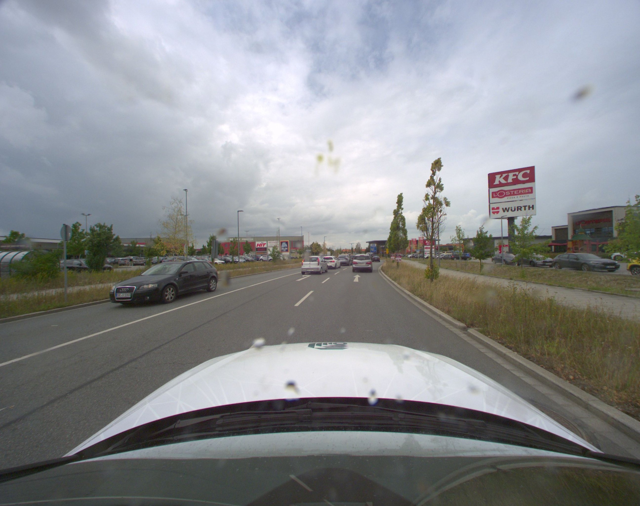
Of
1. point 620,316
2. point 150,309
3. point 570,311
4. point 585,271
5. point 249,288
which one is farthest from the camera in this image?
point 585,271

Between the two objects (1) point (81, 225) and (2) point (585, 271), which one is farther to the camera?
(1) point (81, 225)

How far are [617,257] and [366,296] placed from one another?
12391 millimetres

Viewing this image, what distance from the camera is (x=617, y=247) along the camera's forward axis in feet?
36.3

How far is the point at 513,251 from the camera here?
61.5 feet

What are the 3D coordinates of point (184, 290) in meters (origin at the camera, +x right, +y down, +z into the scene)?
(-5.21, 1.42, 8.94)

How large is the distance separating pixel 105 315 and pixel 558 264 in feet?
99.4

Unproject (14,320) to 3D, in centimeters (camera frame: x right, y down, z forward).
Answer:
(-820, 179, 634)

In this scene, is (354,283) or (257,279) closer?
(354,283)

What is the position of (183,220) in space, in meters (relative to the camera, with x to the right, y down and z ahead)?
(-13.36, -2.88, 22.62)

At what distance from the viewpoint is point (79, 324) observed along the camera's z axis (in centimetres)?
568

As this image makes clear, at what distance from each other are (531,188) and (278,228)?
177 ft

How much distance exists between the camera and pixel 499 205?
5415 centimetres

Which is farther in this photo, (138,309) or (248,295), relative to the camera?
(248,295)

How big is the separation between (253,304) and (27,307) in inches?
277

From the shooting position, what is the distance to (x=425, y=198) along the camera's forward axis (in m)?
10.5

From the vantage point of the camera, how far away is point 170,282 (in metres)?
8.39

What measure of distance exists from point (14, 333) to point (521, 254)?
25308 mm

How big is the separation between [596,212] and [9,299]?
76756 mm

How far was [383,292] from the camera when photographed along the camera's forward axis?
9.67m

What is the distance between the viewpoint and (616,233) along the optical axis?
1122 cm

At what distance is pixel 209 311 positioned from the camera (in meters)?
6.68

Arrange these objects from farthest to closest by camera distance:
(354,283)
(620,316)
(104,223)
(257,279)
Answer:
(104,223) → (257,279) → (354,283) → (620,316)
